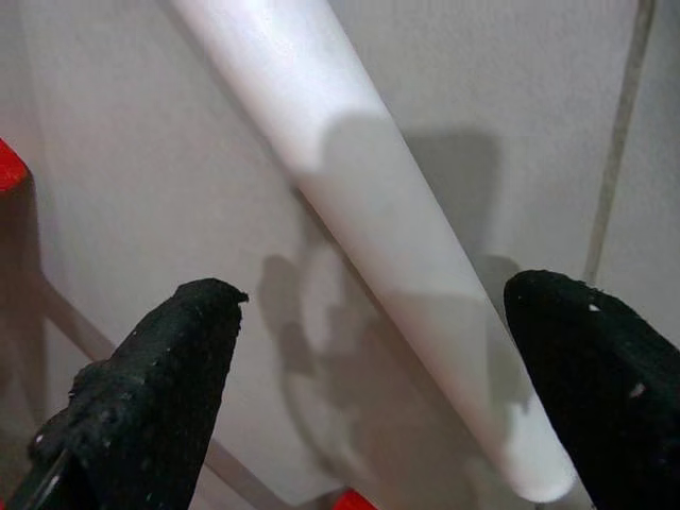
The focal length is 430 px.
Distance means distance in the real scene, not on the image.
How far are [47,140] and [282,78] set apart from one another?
5.53 inches

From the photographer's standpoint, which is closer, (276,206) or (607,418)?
(607,418)

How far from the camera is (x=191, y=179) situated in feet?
0.547

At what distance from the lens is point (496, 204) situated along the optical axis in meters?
0.129

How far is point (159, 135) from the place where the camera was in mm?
161

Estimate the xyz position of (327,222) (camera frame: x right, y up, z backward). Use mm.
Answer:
(-5, 10, -124)

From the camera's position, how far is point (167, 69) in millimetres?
144

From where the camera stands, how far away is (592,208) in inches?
4.68

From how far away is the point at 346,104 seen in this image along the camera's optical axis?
0.349 feet

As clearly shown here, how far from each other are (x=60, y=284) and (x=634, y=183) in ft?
0.920

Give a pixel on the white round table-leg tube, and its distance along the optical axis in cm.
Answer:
[360, 201], 11.4 cm

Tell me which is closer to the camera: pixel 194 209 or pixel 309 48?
pixel 309 48

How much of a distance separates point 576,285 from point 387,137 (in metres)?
0.056

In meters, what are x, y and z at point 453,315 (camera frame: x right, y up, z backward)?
(0.031, -0.017, -0.124)

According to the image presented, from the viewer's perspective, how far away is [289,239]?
0.546 ft

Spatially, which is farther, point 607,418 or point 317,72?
point 317,72

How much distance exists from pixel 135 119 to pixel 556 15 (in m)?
0.141

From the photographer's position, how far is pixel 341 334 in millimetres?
186
